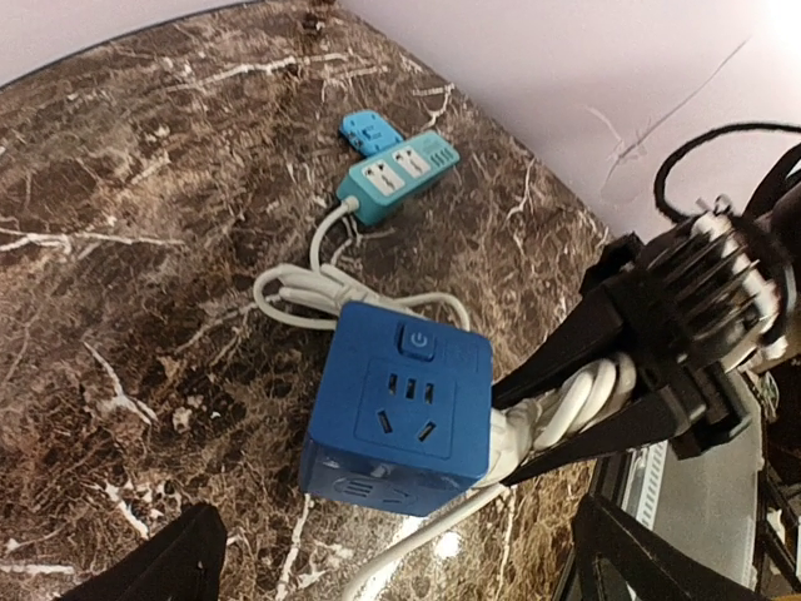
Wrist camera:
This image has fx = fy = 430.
Find x, y, z, in centimetres, such that the teal power strip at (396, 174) is at the fingertip point plus (x, y, z) along the camera axes x right, y down, z forward.
(0.4, -17.4, 30.0)
What is the position of the small blue adapter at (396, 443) relative to the gripper's fingertip point, as x, y, z in centimetres with camera axes x right, y down, z forward?
(-0.1, -1.1, 3.2)
